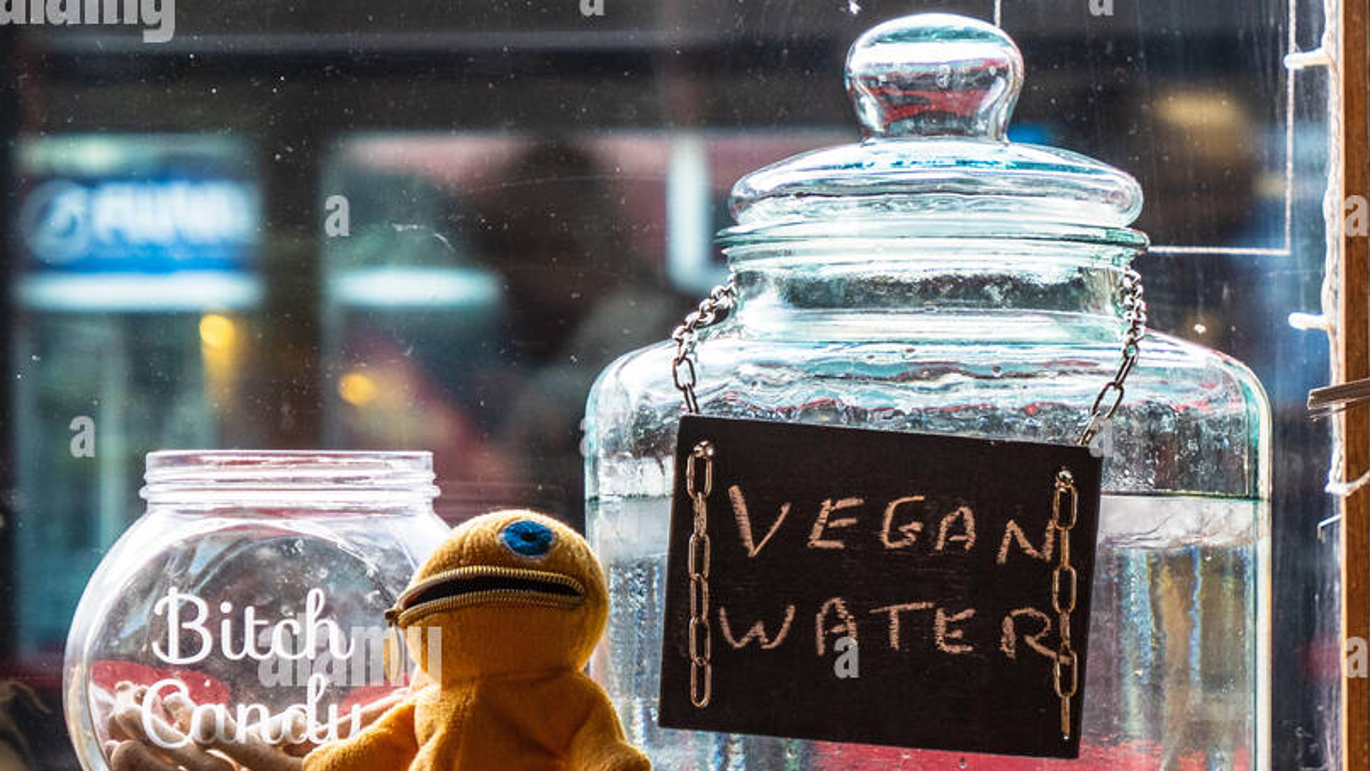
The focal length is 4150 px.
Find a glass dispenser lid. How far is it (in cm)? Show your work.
Location: (936, 155)
Edge pixels: (737, 182), (1139, 185)
Apparent size = √((1139 - 737)² + (185 - 182)²) = 402 px
Physical size ≈ 14.5 cm
Distance from the camera = focal length × physical size / apparent size = 4150 × 14.5 / 402 = 149.7 cm
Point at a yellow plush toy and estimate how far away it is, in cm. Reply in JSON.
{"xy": [471, 739], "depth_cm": 144.9}
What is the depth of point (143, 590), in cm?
151.9
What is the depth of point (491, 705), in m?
1.453
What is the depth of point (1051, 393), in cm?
147.4
